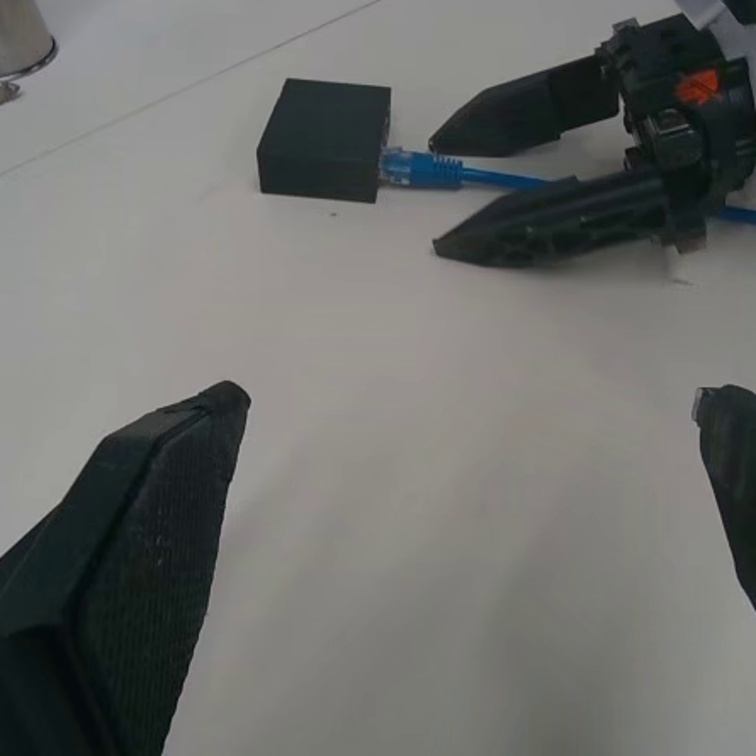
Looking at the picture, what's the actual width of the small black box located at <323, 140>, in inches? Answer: ~1.8 in
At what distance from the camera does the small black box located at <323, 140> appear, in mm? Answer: ~253 mm
